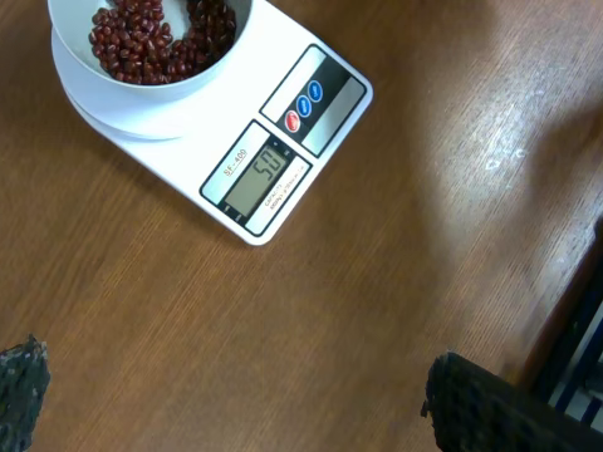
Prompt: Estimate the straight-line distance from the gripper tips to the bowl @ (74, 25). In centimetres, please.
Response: around 24.7 centimetres

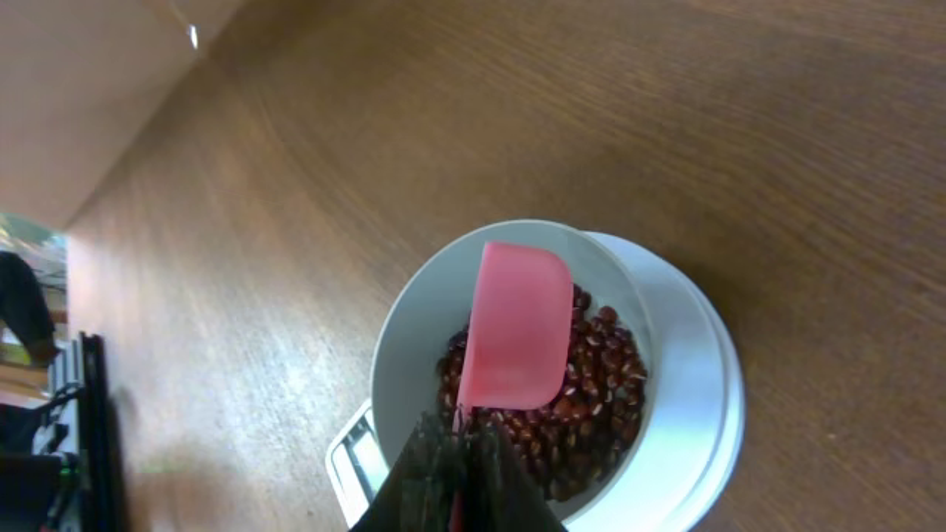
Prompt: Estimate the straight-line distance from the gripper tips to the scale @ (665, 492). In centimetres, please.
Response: around 12.2 centimetres

